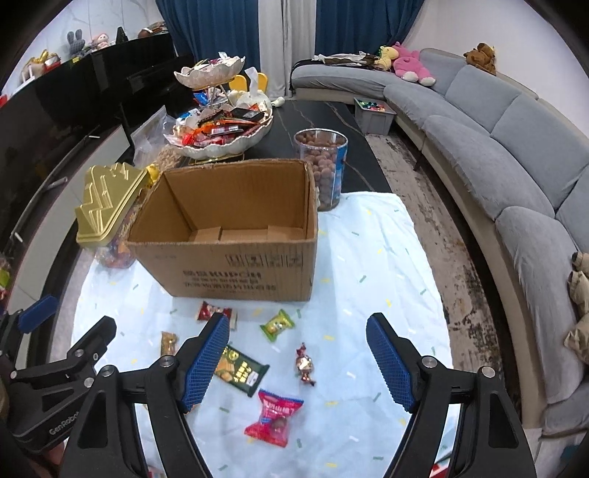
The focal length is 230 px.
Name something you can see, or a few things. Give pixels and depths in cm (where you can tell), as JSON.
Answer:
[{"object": "grey sofa", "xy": [515, 165]}, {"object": "twisted candy", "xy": [305, 363], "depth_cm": 27.2}, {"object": "red-pink packet", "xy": [274, 417], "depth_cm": 21.8}]

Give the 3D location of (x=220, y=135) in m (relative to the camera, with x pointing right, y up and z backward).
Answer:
(-0.179, 0.274, -0.454)

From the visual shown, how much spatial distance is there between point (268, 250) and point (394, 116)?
5.520 ft

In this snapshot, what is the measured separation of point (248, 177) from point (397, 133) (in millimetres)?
1724

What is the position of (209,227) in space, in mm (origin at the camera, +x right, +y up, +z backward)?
(-167, 49, -405)

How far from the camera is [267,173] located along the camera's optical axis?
31.3 centimetres

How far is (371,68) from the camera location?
1500mm

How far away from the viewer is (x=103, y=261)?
0.348m

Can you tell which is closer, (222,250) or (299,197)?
(222,250)

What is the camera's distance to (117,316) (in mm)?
309

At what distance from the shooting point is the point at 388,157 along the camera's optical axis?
1302 millimetres

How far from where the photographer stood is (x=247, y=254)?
22.8 centimetres

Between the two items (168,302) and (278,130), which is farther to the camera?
(278,130)

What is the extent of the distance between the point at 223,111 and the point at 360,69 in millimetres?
1622

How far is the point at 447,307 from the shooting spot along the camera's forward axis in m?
0.726

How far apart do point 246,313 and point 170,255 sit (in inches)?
5.77

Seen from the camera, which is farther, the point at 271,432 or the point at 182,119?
the point at 182,119

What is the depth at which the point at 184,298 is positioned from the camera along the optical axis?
33.8cm
